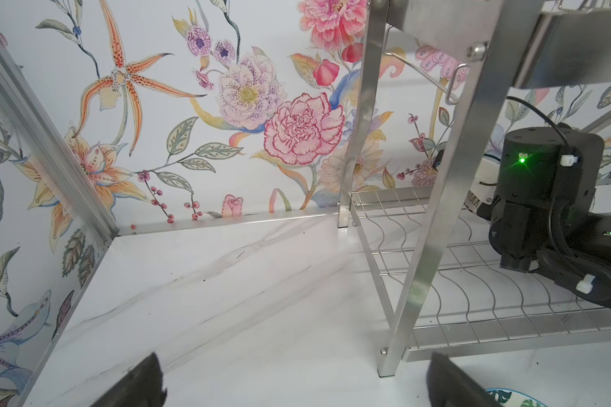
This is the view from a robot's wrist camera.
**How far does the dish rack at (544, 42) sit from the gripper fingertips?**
I estimate 0.175 metres.

